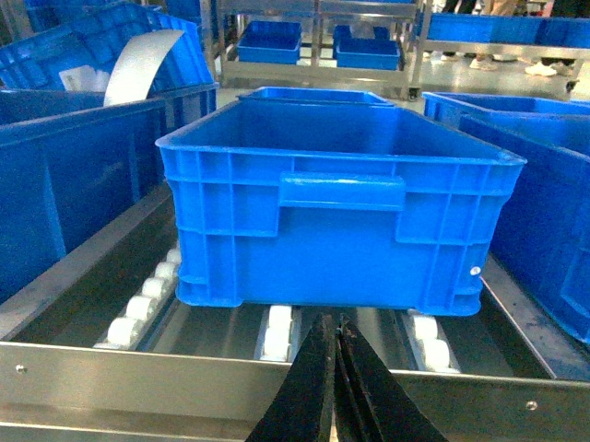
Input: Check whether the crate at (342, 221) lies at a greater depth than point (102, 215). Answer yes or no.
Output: no
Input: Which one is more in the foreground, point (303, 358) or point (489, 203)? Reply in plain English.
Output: Looking at point (303, 358) and point (489, 203), what sits nearer the lens is point (303, 358).
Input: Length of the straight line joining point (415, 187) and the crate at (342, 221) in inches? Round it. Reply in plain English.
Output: The distance of point (415, 187) from the crate at (342, 221) is about 3 inches.
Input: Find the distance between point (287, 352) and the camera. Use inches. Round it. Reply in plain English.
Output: From the look of it, point (287, 352) is 13 inches from the camera.
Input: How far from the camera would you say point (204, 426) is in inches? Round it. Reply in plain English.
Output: From the look of it, point (204, 426) is 13 inches from the camera.
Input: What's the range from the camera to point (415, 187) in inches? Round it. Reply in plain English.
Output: Point (415, 187) lies at roughly 12 inches from the camera.
